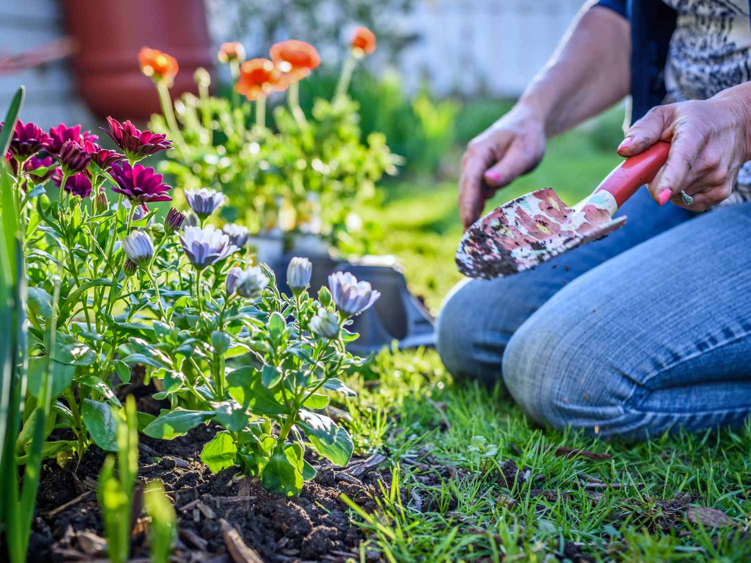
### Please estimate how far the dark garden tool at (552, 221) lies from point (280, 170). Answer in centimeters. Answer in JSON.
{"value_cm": 59.5}

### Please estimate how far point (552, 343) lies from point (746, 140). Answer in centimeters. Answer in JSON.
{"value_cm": 28.5}

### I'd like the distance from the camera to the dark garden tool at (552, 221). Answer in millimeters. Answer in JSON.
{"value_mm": 1055}

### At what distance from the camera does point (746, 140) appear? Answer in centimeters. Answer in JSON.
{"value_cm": 104.9}

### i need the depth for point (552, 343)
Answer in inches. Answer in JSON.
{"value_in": 46.2}

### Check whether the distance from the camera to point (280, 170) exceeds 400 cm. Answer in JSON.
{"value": false}

